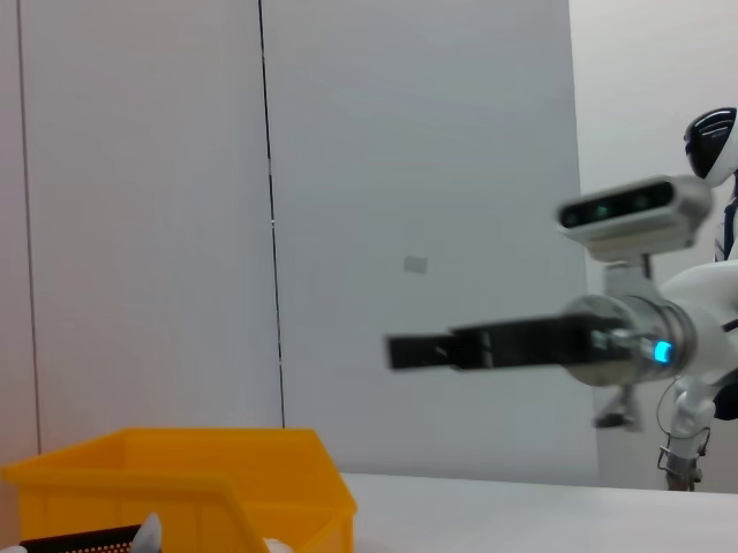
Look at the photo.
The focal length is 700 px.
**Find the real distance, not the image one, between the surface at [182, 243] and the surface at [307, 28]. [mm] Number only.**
361

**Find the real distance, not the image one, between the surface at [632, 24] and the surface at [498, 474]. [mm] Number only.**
1977

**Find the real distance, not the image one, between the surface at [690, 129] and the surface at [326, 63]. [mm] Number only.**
1380

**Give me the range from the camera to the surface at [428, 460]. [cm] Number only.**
88.3

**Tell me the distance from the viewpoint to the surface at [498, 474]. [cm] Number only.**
85.5

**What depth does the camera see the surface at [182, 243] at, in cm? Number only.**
78.5

